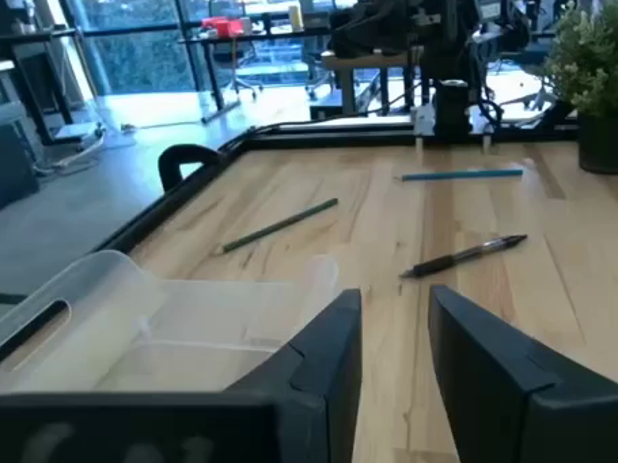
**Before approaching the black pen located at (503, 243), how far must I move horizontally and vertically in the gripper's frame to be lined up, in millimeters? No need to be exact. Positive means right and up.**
138, -106

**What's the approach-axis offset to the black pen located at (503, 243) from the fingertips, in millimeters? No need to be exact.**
309

